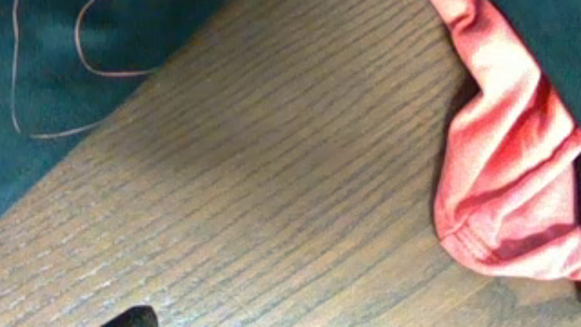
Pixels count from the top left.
what depth is the spot at [396, 128] at
Report lengths in centimetres. Roughly is fine. Answer in JSON.
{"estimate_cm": 23}
Estimate depth: the spot at [175, 326]. Report lengths in centimetres. Roughly is fine. Answer in JSON.
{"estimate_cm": 22}
From where this photo was taken, how far away is the spot at [302, 315], in centimetres? Roughly is fine. Answer in JSON.
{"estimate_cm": 22}
please estimate depth for the spot at [126, 198]
Report lengths in centimetres. Roughly is fine. Answer in JSON.
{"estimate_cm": 22}
Is distance camera to the spot at [215, 247] smaller than 30 cm? Answer in JSON.
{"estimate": true}
In this picture, how far from the camera is the spot at [491, 91], in centimetres? Roughly is fine. Answer in JSON.
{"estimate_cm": 22}
Looking at this photo, what's the depth of the spot at [391, 19], in centimetres? Roughly is fine. Answer in JSON.
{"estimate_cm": 23}
